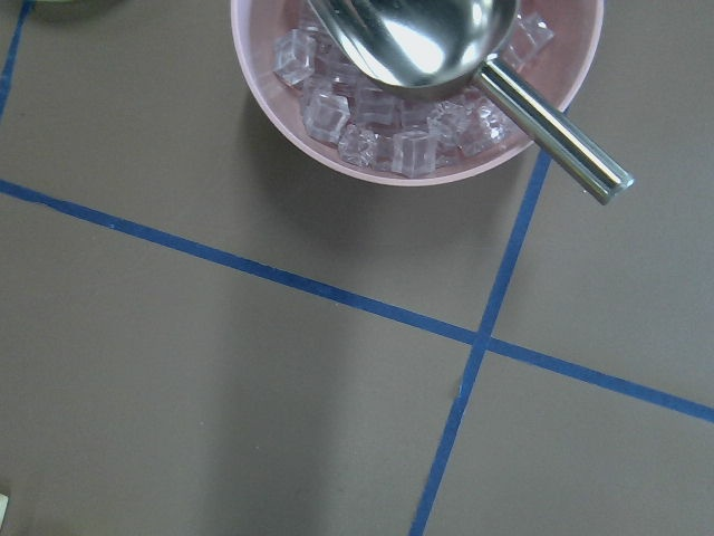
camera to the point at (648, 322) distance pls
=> about 36.7 centimetres
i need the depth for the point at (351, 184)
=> about 37.6 centimetres
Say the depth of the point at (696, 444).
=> about 36.9 centimetres
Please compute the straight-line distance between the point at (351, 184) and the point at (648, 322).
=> about 23.4 centimetres
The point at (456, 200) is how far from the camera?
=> about 37.2 centimetres
